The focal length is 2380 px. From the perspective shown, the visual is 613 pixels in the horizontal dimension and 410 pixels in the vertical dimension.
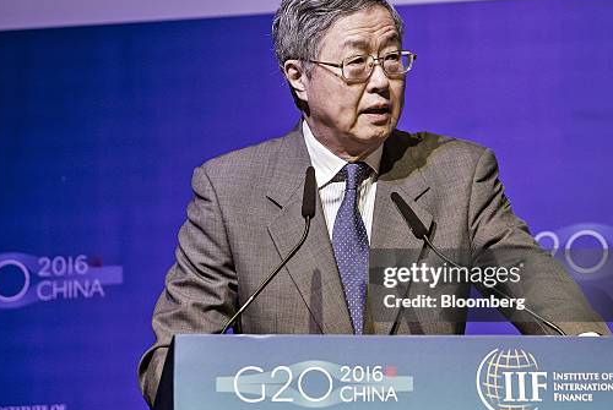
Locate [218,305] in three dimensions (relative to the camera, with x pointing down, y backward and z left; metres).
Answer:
(0.23, -5.39, 0.20)

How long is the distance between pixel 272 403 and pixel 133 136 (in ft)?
14.7

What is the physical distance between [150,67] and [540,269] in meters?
3.30

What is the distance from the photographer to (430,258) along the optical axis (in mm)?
5368

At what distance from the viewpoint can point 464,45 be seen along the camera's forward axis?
7797 millimetres

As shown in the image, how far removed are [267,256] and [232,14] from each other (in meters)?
2.74

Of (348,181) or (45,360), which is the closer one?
(348,181)

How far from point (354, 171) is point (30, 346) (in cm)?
277

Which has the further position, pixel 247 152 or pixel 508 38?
pixel 508 38

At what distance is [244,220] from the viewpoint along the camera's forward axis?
5.58 metres

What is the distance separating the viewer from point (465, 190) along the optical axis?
5.54m

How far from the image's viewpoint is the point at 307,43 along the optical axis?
5738mm

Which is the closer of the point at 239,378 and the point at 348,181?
the point at 239,378

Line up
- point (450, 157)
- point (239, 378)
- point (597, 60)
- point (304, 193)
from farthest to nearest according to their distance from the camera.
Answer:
point (597, 60)
point (450, 157)
point (304, 193)
point (239, 378)

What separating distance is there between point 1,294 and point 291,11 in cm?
262

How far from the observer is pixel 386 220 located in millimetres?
5434

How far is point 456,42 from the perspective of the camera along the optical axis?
7.81 meters

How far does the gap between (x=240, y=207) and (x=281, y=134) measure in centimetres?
229

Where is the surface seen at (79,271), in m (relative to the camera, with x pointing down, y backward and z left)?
(0.22, -8.01, 0.77)

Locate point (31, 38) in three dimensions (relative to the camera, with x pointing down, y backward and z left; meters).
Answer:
(-0.58, -8.31, 0.96)

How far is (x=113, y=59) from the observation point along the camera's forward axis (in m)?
8.19

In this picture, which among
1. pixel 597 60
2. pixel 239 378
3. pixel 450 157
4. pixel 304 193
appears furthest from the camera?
pixel 597 60

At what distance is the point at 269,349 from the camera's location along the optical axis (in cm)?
379
